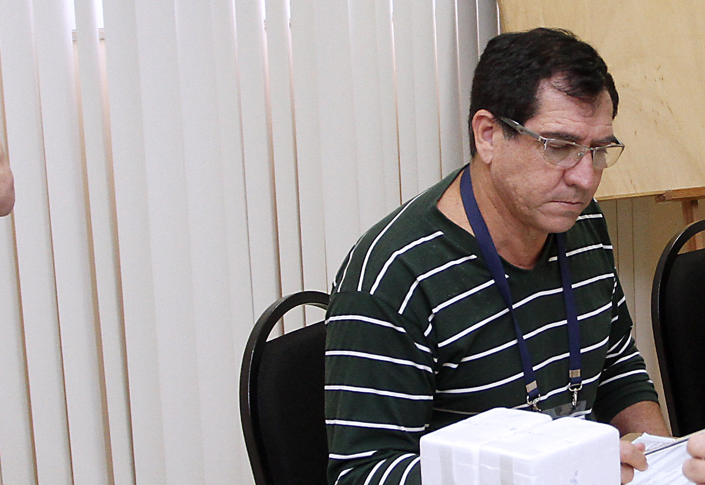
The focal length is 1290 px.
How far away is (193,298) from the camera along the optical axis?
285cm

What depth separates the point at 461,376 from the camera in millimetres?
1898

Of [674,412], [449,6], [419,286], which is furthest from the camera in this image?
[449,6]

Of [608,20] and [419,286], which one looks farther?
[608,20]

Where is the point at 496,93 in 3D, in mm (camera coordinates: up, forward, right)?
(227, 1950, 220)

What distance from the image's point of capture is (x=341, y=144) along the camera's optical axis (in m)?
3.12

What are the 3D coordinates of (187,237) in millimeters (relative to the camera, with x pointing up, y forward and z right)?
(11, 2814, -354)

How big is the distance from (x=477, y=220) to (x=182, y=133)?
1.05m

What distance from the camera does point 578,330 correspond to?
205 centimetres

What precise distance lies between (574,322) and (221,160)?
110 centimetres

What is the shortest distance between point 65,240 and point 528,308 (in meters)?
1.07

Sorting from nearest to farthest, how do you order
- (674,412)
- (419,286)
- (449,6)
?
(419,286) < (674,412) < (449,6)

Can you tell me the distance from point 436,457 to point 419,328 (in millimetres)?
500

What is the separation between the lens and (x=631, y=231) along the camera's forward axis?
402 centimetres

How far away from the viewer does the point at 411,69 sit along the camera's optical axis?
3313 millimetres

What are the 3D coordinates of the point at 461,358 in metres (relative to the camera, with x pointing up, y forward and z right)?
(-0.17, 1.89, 0.16)

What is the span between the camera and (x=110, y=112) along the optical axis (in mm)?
2669

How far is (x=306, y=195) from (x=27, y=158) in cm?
73

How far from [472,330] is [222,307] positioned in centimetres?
112

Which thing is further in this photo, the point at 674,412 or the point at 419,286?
the point at 674,412

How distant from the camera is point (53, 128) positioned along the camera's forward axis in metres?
2.58

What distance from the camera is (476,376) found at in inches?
74.8
